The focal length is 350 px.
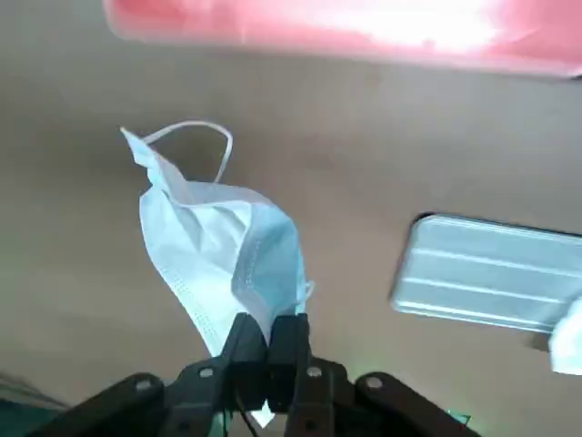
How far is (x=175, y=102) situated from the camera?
0.36 meters

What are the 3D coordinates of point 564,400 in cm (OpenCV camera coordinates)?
(40.6, 26.7, 52.5)

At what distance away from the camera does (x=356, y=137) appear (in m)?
0.36

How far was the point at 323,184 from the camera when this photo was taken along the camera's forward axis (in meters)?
0.39

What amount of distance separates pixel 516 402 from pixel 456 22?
557 millimetres

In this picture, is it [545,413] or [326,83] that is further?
[545,413]

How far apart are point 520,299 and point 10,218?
0.69 meters

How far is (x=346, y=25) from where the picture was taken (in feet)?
1.00

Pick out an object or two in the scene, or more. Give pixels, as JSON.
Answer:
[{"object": "used mask", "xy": [223, 240]}]

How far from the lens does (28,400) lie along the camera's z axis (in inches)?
30.28

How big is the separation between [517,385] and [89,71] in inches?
27.42

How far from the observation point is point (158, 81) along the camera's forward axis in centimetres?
35.5

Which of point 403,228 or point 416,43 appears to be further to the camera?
point 403,228

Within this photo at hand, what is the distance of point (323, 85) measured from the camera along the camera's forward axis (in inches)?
13.21

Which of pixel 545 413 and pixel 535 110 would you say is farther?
pixel 545 413

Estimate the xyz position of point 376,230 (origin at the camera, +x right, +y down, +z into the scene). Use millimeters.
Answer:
(98, 10, 414)

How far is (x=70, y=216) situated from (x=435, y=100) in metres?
0.47

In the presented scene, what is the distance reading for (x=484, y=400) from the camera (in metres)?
0.55
